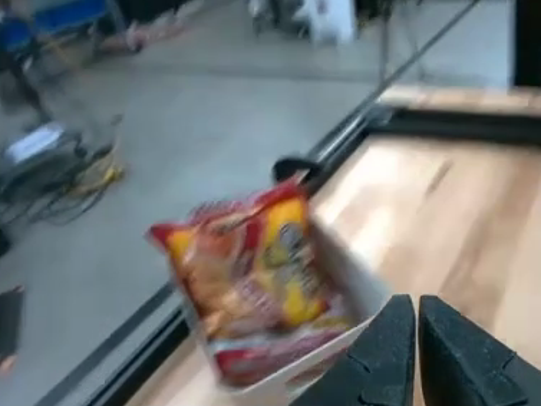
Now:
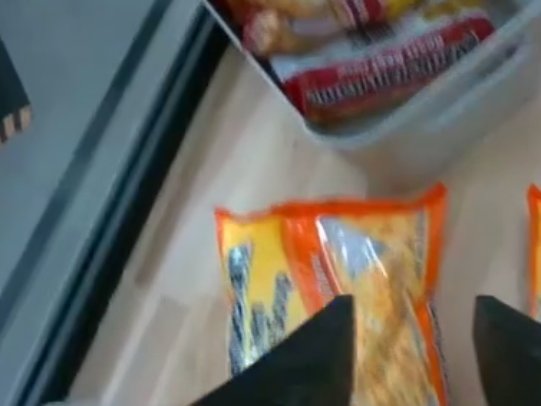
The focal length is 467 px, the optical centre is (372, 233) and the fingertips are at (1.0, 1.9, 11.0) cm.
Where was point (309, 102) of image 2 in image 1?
[228, 367]
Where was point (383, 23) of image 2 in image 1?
[288, 327]
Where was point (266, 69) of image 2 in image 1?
[208, 344]
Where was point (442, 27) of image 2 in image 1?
[318, 335]
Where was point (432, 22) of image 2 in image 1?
[316, 330]
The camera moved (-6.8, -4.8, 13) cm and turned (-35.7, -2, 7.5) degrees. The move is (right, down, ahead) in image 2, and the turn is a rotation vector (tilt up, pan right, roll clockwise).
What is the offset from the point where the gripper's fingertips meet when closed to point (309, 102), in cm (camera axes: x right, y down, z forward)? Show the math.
In image 1: (228, 367)
Lens distortion: small
With the camera's turn undone = (228, 367) rotated by (35.7, 2, -7.5) degrees = (244, 84)
Parallax in x = 244 - 309 = -65 px
Pixels from centre = 244 - 372 = -128 px
Depth = (focal length * move right - pixels from centre * move ahead) / parallax = (467 * (-6.8) - (-128) * 13) / (-65) = (-3175.6 - (-1664)) / (-65) = -1511.6 / (-65) = 23.3 cm
Right of the camera = (x - centre x) * depth / focal length = (309 - 372) * 23.3 / 467 = -3.1 cm
Down from the camera = (y - centre y) * depth / focal length = (102 - 233) * 23.3 / 467 = -6.5 cm
From the fingertips = (right, down, depth) - fingertips = (-3.1, -6.5, 23.3) - (1.0, 1.9, 11.0) = (-4.1, -8.4, 12.3) cm
Is that point where the fingertips would close? no
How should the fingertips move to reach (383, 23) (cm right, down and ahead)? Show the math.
In image 1: (288, 327)
Lens distortion: small
With the camera's turn undone = (288, 327) rotated by (35.7, 2, -7.5) degrees = (293, 34)
Parallax in x = 293 - 383 = -90 px
Pixels from centre = 293 - 372 = -79 px
Depth = (focal length * move right - pixels from centre * move ahead) / parallax = (467 * (-6.8) - (-79) * 13) / (-90) = (-3175.6 - (-1027)) / (-90) = -2148.6 / (-90) = 23.9 cm
Right of the camera = (x - centre x) * depth / focal length = (383 - 372) * 23.9 / 467 = 0.6 cm
Down from the camera = (y - centre y) * depth / focal length = (23 - 233) * 23.9 / 467 = -10.7 cm
From the fingertips = (right, down, depth) - fingertips = (0.6, -10.7, 23.9) - (1.0, 1.9, 11.0) = (-0.4, -12.6, 12.9) cm
Is that point where the fingertips would close? no
